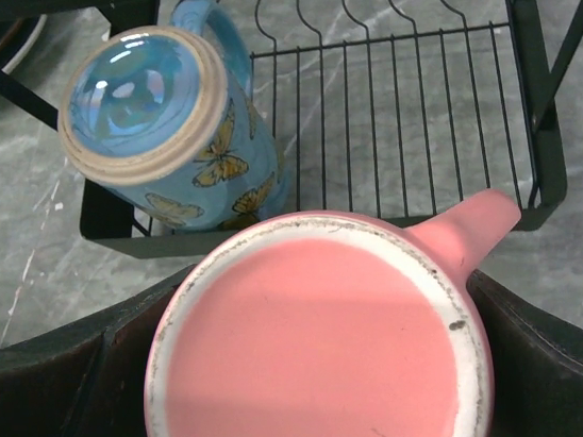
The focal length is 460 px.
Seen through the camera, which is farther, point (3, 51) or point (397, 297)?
point (3, 51)

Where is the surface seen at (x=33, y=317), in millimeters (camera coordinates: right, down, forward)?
(-187, 73, 363)

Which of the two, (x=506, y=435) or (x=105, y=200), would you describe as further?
(x=105, y=200)

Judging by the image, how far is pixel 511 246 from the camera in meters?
0.285

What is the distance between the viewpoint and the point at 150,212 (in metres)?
0.241

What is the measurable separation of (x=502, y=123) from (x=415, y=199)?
0.275ft

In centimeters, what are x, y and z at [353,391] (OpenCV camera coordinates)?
(1.1, 2.9, 7.8)

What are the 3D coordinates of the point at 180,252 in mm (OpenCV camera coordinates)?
(-73, 23, 320)

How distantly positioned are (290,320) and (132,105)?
0.548ft

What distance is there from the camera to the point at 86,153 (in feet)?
0.703

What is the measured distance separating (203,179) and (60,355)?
14.9cm

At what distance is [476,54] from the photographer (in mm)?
333

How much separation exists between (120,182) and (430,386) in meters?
0.172

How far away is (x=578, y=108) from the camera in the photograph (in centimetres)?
30.1

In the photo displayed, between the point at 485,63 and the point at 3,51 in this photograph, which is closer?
the point at 485,63

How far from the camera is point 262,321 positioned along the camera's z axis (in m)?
0.083

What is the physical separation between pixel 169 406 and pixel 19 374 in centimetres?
2.4

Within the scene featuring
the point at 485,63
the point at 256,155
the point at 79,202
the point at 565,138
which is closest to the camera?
the point at 256,155

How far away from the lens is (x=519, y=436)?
0.090 m

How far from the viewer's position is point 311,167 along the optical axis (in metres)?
0.341

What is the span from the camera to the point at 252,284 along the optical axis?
0.277ft

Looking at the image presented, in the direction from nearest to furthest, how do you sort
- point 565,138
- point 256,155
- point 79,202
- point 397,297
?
1. point 397,297
2. point 256,155
3. point 565,138
4. point 79,202

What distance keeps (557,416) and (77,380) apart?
0.269 feet
